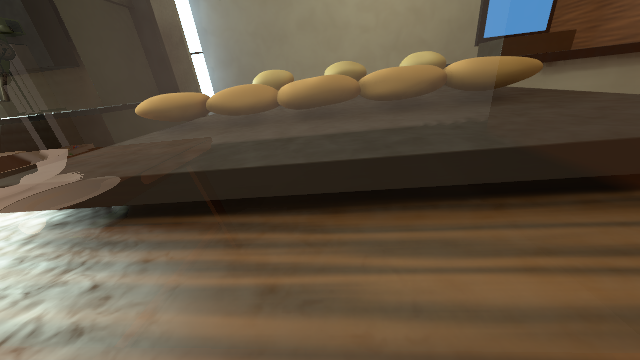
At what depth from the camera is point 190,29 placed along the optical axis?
3.65 m

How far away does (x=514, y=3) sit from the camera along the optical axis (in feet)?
6.36

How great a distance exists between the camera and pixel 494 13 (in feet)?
6.48

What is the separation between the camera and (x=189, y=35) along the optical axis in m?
3.69
